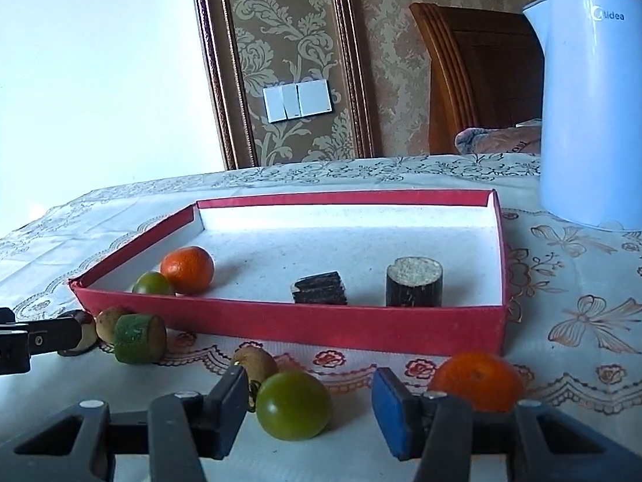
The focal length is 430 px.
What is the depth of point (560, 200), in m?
0.372
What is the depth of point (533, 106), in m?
1.292
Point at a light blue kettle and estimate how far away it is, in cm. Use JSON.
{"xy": [619, 105], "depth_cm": 29.5}
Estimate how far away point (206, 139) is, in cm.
103.4
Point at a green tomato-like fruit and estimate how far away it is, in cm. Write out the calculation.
Location: (294, 404)
Edges: (260, 385), (326, 429)
Apparent size = √((326 − 260)² + (429 − 385)²) = 79 px
Real size ≈ 3.6 cm
Distance from the camera = focal length × real size / apparent size = 430 × 3.6 / 79 = 19.6 cm
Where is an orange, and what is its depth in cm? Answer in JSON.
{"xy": [478, 381], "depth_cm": 16.6}
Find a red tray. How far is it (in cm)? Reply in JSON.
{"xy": [298, 325], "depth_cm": 25.3}
